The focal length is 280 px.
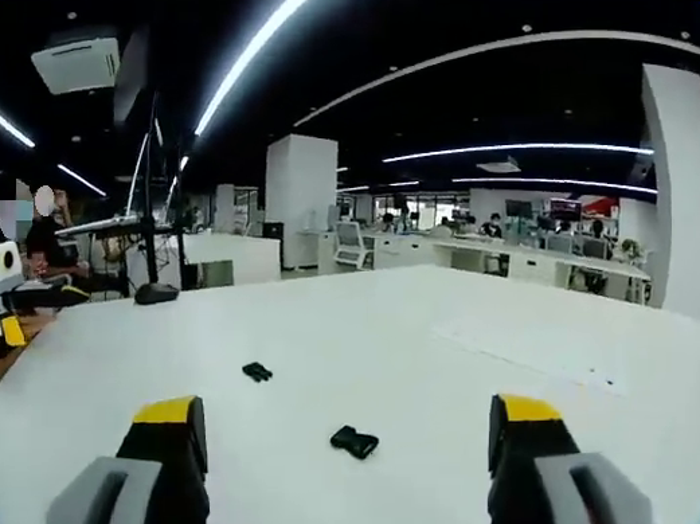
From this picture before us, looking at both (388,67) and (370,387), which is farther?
(388,67)

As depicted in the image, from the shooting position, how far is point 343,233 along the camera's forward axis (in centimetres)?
349.5

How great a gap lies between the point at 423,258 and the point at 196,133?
4354 millimetres

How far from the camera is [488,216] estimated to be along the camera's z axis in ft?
16.586

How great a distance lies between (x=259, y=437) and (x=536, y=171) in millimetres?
6022

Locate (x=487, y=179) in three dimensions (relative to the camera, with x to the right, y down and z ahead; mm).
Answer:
(2697, -1667, 4996)

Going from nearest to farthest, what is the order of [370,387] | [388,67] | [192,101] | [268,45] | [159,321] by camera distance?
[370,387], [159,321], [268,45], [388,67], [192,101]

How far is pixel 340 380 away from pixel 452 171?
217.27 inches

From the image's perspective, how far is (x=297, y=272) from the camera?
184.28 inches

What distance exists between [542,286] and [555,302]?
0.196m

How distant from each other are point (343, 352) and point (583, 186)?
602.7 centimetres

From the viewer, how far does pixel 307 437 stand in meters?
0.175

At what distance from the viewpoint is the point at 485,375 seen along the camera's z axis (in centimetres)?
25.9

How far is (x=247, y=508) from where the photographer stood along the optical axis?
0.105 meters

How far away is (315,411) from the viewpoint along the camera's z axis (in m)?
0.207

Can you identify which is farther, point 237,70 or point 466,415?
point 237,70

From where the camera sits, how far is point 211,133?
452.3cm

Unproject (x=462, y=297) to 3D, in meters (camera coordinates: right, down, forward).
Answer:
(0.245, 0.075, 0.579)

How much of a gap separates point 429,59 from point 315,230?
121.82 inches

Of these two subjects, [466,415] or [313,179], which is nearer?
[466,415]

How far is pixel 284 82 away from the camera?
3044 millimetres

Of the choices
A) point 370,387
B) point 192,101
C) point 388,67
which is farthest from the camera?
point 192,101

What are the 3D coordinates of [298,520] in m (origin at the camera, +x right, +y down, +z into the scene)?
(-0.027, 0.137, 0.102)
